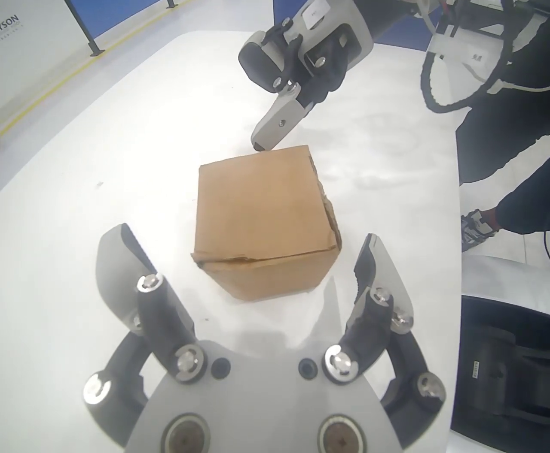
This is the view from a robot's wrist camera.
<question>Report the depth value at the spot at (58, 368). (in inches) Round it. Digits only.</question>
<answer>6</answer>
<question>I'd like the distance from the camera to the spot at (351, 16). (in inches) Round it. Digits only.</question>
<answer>5</answer>
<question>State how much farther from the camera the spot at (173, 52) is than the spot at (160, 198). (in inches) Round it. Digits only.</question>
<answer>7</answer>
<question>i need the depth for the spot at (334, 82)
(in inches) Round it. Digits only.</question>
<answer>5</answer>
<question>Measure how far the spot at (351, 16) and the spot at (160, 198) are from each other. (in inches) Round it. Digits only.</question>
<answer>10</answer>
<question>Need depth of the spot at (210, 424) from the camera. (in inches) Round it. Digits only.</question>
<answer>2</answer>
